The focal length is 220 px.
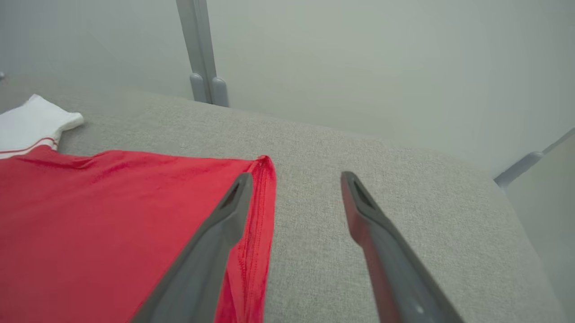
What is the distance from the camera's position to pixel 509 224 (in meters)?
0.290

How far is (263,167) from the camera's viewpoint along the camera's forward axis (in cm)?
27.1

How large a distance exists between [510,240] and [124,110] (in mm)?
554

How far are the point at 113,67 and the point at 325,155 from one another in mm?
735

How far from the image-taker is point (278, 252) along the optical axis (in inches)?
8.46

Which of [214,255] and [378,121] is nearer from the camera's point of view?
[214,255]

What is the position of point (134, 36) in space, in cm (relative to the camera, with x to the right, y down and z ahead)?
(-40.6, -33.2, 57.4)

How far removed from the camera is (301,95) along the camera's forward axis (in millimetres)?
618

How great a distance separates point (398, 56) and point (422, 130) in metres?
0.241

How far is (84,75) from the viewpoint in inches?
27.76

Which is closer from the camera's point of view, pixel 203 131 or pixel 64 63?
pixel 203 131

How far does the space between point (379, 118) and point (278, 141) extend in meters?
0.418

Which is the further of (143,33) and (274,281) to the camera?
(143,33)

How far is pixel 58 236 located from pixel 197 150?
15.4 centimetres

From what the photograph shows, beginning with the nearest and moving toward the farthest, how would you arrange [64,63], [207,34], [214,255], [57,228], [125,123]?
[214,255], [57,228], [125,123], [207,34], [64,63]

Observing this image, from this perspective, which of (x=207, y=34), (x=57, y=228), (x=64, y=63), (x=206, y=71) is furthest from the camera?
(x=64, y=63)

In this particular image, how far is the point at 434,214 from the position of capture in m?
0.274

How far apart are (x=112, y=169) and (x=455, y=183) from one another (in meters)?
0.445

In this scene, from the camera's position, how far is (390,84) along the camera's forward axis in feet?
1.786

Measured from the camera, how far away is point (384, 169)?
311 mm

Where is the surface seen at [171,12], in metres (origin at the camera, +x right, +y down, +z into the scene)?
(-0.275, -0.352, 0.513)

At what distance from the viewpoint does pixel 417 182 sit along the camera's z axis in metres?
0.305

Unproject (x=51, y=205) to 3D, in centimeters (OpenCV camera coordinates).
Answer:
(-23.6, 4.5, 21.1)
